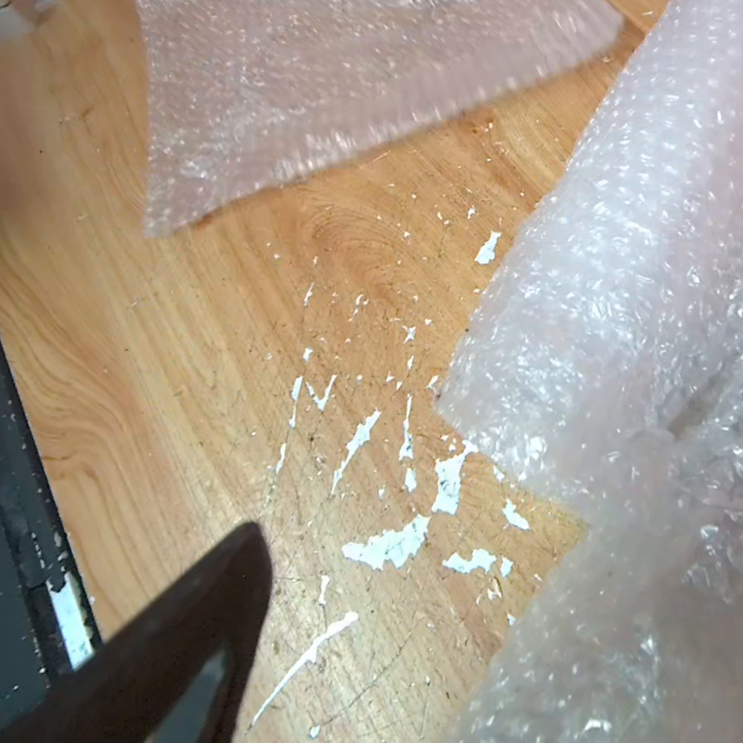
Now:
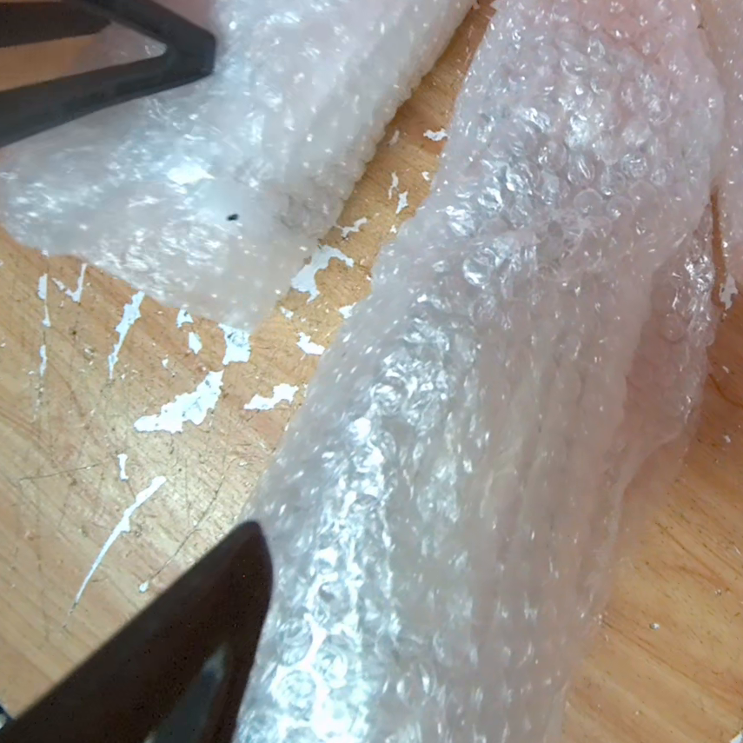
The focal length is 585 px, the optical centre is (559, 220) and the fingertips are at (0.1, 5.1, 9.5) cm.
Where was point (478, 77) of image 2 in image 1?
out of view
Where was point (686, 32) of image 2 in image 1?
out of view
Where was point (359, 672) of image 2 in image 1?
out of view
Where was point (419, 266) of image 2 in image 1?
[710, 507]
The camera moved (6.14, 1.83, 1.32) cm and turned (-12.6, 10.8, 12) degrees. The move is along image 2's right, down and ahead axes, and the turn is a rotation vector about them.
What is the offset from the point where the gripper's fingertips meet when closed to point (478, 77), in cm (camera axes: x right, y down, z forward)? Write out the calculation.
Match in image 1: out of view, so can't triangulate
Depth by eye ~ 20.1 cm
Right of the camera ~ -2.8 cm
Down from the camera ~ -4.6 cm
From the fingertips = (right, down, depth) - fingertips = (-2.8, -4.6, 20.1) - (0.1, 5.1, 9.5) = (-2.9, -9.7, 10.6) cm
Between the fingers? no
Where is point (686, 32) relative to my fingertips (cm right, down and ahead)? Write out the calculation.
Match in image 1: out of view, so can't triangulate
Depth by eye ~ 19.5 cm
Right of the camera ~ 4.2 cm
Down from the camera ~ -5.8 cm
From the fingertips = (right, down, depth) - fingertips = (4.2, -5.8, 19.5) - (0.1, 5.1, 9.5) = (4.1, -10.9, 10.0) cm
Between the fingers? no
